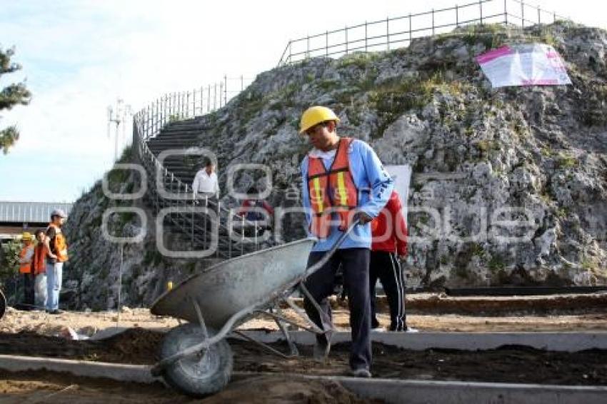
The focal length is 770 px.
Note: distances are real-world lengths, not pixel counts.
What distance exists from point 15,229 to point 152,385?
45.8 metres

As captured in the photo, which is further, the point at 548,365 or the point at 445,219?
the point at 445,219

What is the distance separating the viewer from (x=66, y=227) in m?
31.4

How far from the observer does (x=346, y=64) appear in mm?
27609

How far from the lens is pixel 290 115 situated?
2519 centimetres

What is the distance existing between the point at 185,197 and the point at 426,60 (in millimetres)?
10158

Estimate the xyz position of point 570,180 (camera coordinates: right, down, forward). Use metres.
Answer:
(6.89, -0.56, 19.89)

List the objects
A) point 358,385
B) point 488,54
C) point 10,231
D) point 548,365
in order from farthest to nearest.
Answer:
point 10,231 > point 488,54 > point 548,365 > point 358,385

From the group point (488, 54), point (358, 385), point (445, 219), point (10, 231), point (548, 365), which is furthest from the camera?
point (10, 231)

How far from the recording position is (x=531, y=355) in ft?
18.6

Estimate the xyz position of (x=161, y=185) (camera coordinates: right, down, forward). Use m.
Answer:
(-4.11, -0.48, 22.27)

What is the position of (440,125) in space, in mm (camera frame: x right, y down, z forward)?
(3706, -2061, 20922)

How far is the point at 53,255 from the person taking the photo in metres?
13.4

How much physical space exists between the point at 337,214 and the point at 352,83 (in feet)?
69.3

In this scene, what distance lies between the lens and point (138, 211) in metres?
24.4

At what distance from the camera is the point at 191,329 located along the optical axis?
4.45m

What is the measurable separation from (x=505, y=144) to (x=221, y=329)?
16.9m

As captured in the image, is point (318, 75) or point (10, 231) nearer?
point (318, 75)

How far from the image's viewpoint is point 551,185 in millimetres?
19672

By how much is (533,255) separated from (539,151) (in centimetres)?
393

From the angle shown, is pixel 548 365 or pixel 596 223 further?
pixel 596 223

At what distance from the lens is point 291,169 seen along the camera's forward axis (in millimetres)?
22016

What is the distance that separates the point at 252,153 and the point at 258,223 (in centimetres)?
490
